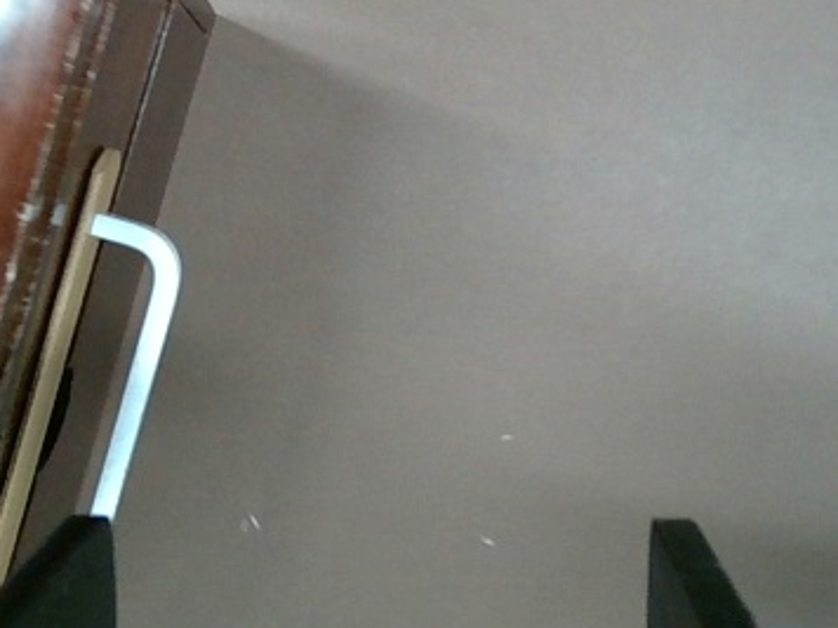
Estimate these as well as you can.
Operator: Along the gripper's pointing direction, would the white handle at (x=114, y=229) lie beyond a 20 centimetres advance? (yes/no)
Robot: No
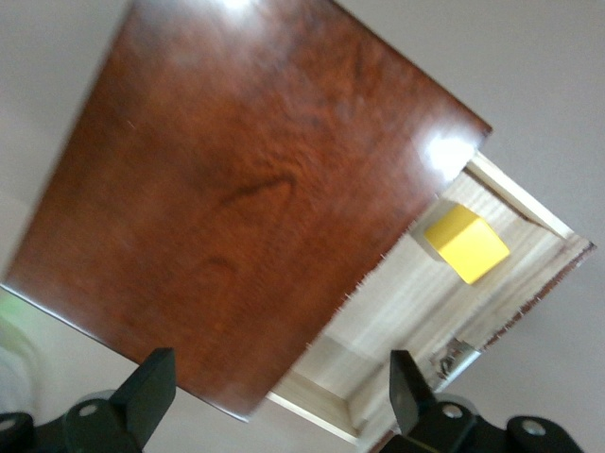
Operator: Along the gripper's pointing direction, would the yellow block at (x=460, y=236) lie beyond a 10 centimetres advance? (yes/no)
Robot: Yes
